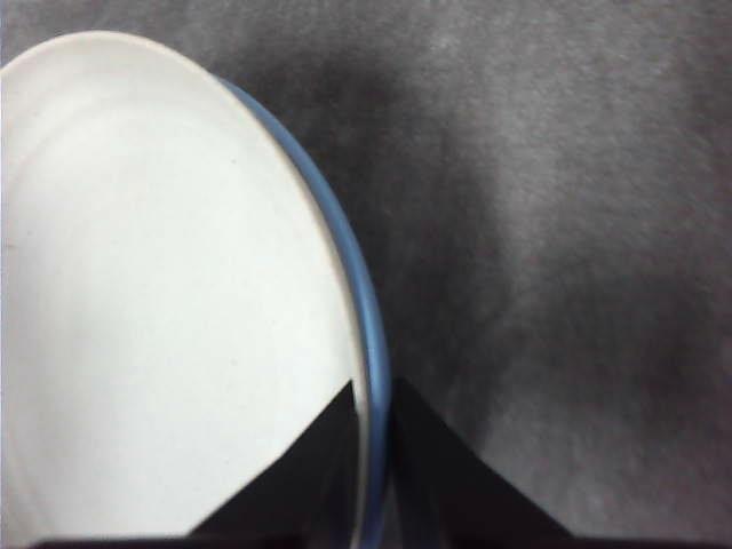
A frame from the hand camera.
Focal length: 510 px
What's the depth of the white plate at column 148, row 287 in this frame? Around 170 millimetres.
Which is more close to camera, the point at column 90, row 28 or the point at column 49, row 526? The point at column 49, row 526.
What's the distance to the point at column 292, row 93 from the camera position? Around 201 millimetres.
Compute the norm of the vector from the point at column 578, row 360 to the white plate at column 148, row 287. Around 135 millimetres.
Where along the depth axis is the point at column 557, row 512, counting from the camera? Around 137 millimetres.
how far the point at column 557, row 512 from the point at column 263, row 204 Around 117 millimetres.
